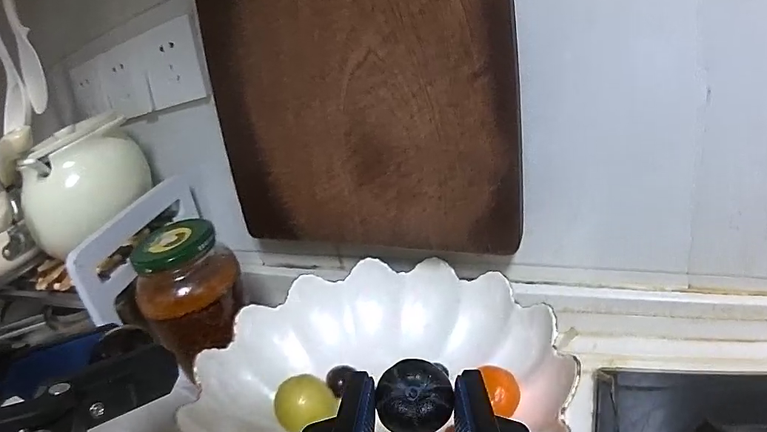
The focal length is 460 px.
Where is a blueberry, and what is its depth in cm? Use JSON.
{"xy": [413, 398], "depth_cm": 11.9}
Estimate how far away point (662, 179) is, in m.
0.315
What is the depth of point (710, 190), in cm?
30.5
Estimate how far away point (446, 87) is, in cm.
30.2
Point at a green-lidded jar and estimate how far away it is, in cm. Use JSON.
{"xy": [186, 284], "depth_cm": 34.2}
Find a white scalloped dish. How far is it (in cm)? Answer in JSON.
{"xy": [380, 318], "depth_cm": 41.3}
